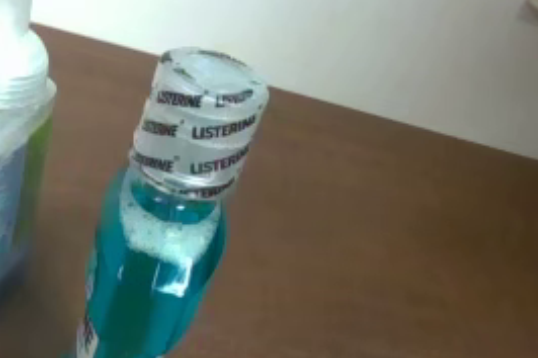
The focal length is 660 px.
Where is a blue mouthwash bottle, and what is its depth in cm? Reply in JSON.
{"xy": [162, 229], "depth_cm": 18.5}
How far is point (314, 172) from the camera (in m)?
0.521
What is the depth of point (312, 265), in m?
0.422
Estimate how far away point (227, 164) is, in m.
0.181
